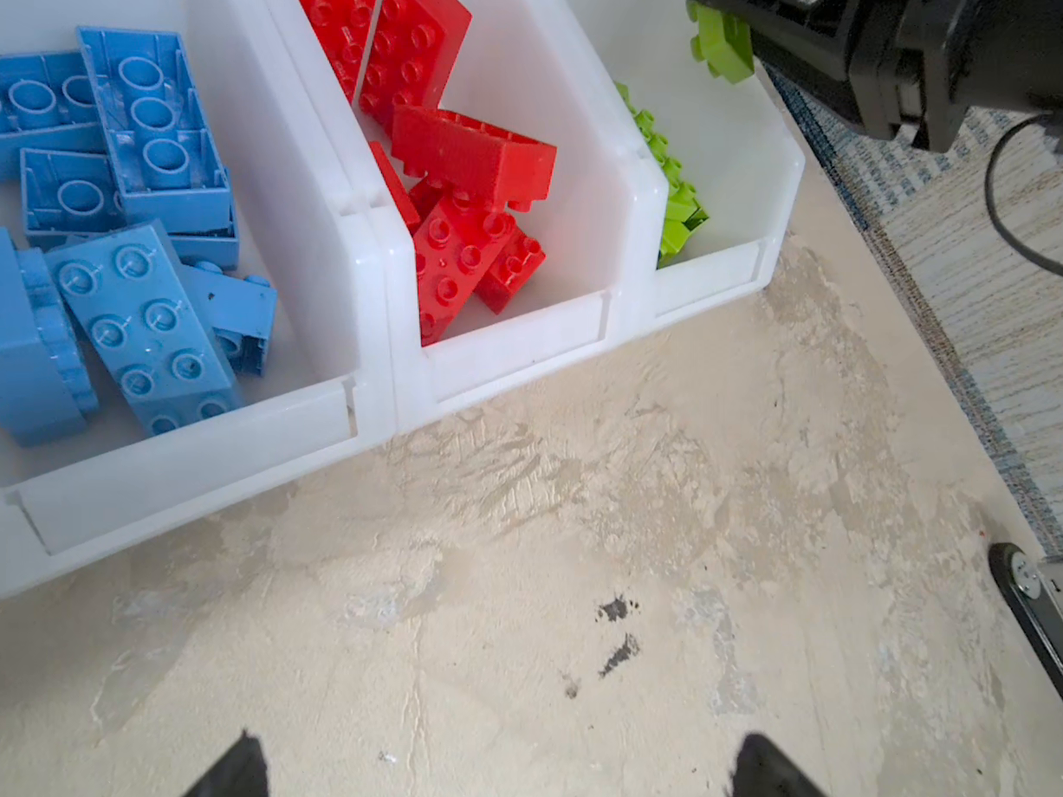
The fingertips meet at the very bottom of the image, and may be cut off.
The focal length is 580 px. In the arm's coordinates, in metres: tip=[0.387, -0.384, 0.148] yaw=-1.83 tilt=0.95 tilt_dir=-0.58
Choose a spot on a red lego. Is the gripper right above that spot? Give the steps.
Red lego: at (425, 17)
Where the gripper would land: (346, 732)
Error right in the image ≈ -0.004 m
Error up in the image ≈ 0.247 m
Image right, in the arm's axes = (cos(yaw), sin(yaw)) = (cos(-1.83), sin(-1.83)) = (-0.256, -0.967)
Image up, in the arm's axes = (-sin(yaw), cos(yaw)) = (0.967, -0.256)
Move = error right × image right + error up × image up = -0.004 × (-0.256, -0.967) + 0.247 × (0.967, -0.256) = (0.240, -0.059) m
Target = tip + move = (0.387, -0.384) + (0.240, -0.059) = (0.627, -0.443) m
Length of the move = √(0.240² + (-0.059)²) = 0.247 m
Lined up (within 0.02 m)? 0.247 ≥ 0.02, so no
